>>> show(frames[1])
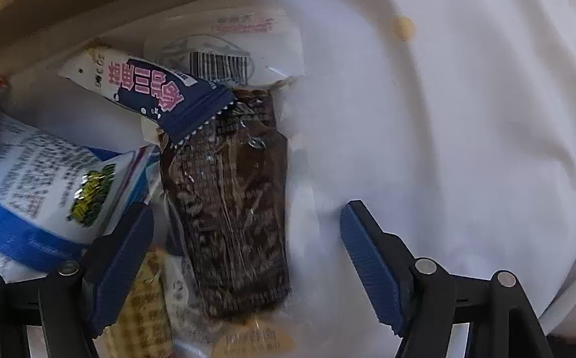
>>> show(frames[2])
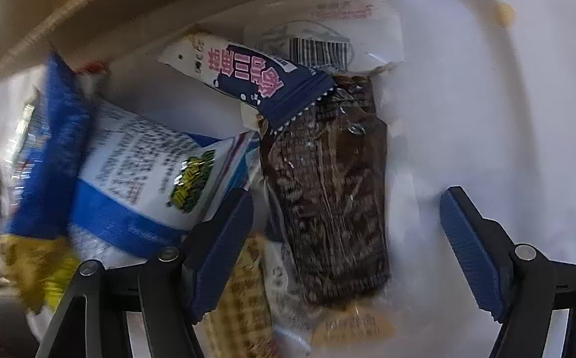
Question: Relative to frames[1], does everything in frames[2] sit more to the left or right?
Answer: right

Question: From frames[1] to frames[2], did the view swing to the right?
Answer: no

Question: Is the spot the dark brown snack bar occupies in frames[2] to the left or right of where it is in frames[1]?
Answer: right

